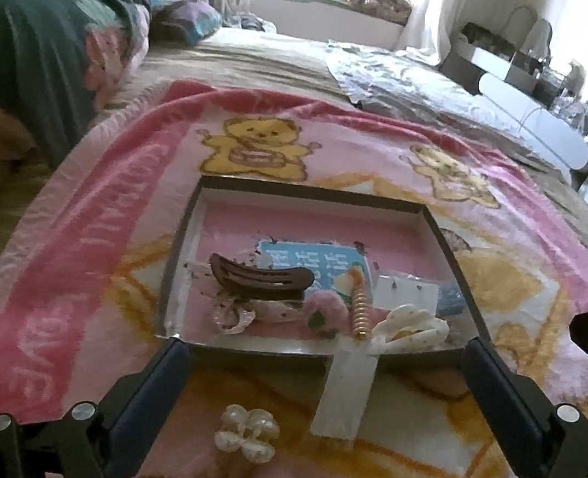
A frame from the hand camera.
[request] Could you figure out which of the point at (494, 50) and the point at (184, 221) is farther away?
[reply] The point at (494, 50)
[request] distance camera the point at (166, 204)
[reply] Roughly 15.6 in
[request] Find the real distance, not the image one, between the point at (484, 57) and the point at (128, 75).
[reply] Roughly 95.5 in
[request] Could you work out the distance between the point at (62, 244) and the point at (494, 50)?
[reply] Roughly 120.6 in
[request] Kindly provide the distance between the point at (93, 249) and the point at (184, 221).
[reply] Roughly 4.4 in
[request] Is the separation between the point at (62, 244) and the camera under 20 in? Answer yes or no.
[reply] Yes
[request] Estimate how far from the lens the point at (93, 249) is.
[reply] Roughly 12.7 in
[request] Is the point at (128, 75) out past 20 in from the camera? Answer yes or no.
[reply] Yes
